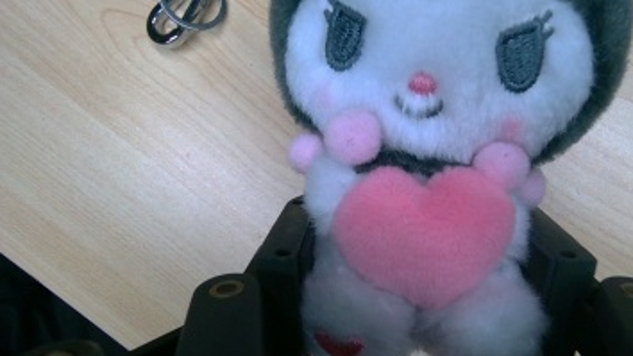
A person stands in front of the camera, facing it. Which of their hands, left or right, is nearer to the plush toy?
left
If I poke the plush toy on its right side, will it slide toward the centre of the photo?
yes
